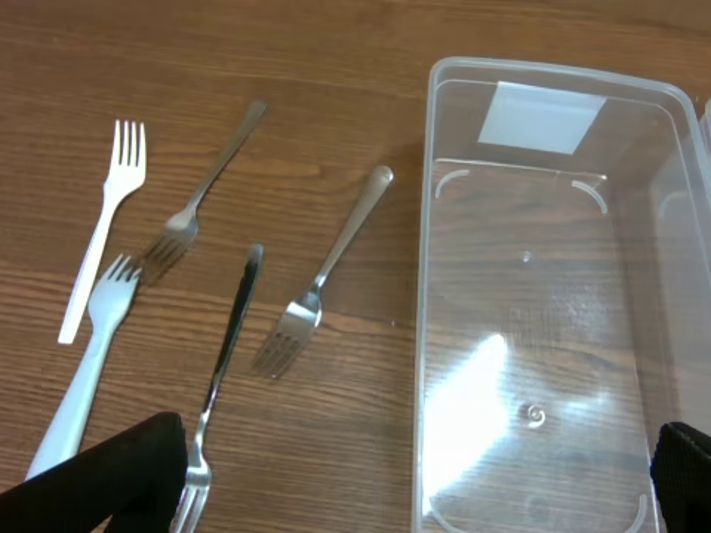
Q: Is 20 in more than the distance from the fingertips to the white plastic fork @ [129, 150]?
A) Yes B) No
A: A
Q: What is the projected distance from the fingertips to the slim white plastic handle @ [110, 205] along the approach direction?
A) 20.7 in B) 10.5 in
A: B
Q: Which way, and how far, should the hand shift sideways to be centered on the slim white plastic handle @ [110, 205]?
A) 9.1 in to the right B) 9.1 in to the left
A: B
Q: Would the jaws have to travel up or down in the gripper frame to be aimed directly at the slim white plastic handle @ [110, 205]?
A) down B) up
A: A
